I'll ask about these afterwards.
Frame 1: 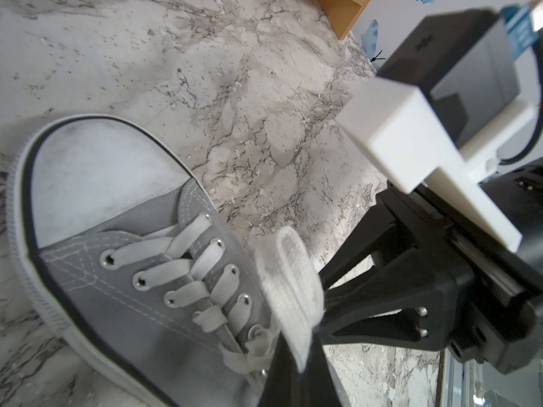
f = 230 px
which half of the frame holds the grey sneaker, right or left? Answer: left
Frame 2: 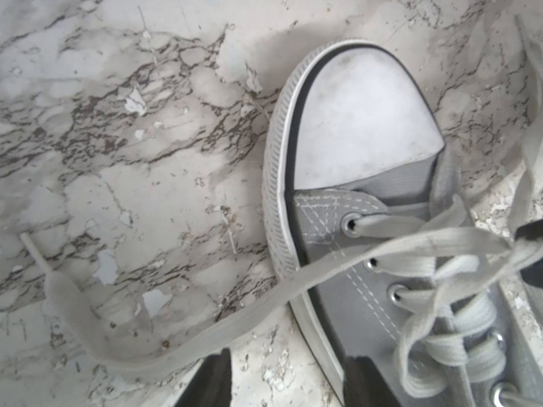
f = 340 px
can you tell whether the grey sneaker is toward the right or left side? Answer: right
